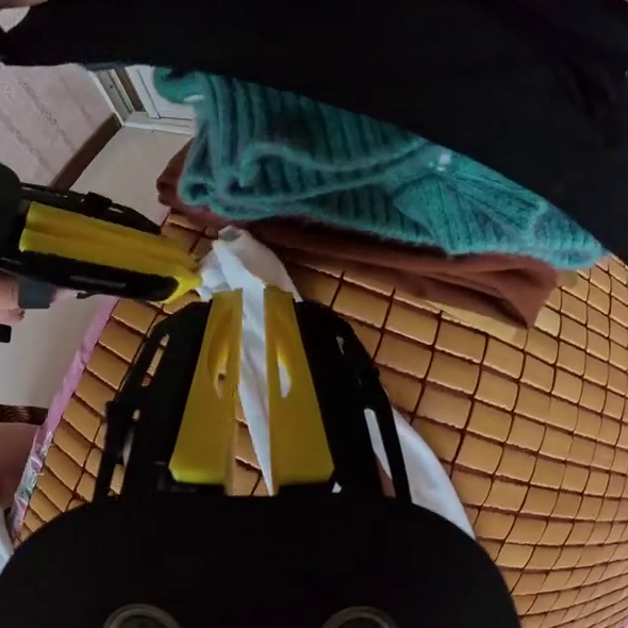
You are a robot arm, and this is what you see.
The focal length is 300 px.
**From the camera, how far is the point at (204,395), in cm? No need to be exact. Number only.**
7

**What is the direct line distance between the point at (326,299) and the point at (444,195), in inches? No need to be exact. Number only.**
4

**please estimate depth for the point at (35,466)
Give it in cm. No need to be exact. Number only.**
15

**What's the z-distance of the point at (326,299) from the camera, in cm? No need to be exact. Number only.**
20

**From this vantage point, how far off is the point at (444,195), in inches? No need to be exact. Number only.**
5

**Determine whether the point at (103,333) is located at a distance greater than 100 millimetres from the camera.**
yes

